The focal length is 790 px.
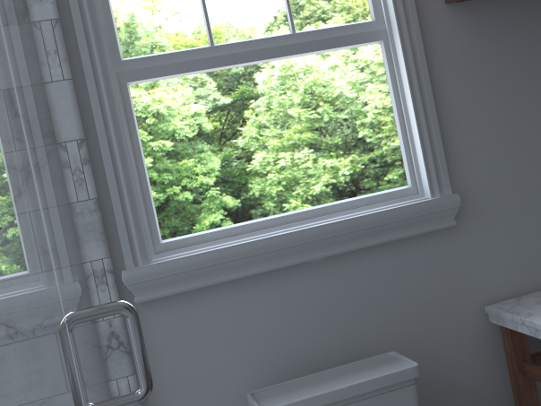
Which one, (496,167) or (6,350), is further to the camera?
(496,167)

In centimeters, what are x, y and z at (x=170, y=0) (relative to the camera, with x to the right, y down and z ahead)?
(-188, -382, 1507)

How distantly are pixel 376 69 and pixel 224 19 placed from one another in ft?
9.95

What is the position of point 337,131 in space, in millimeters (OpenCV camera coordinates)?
(1237, -1330, 14654)

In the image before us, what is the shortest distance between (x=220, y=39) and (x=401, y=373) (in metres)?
13.4

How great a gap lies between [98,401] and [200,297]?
3.59ft

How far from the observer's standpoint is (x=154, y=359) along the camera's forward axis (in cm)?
225

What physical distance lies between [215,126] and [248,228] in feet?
41.0

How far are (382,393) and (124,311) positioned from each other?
0.97m

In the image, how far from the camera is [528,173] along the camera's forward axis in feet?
8.13

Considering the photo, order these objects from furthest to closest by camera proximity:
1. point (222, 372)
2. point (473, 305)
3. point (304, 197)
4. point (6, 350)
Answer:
point (304, 197), point (473, 305), point (222, 372), point (6, 350)

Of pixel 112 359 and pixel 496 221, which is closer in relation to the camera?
pixel 112 359

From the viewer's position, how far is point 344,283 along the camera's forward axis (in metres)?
2.36

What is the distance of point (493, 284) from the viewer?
246cm

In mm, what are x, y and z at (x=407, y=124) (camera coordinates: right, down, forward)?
(423, -243, 2418)

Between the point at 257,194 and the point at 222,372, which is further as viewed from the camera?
the point at 257,194

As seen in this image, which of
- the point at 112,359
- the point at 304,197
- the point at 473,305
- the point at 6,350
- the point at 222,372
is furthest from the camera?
the point at 304,197

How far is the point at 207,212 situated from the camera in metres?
14.5

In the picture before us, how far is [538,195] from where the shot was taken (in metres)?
2.49

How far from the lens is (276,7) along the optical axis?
49.4 feet

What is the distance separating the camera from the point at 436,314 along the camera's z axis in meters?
2.42

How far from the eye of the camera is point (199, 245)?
2295mm

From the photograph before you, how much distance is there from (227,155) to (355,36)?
485 inches
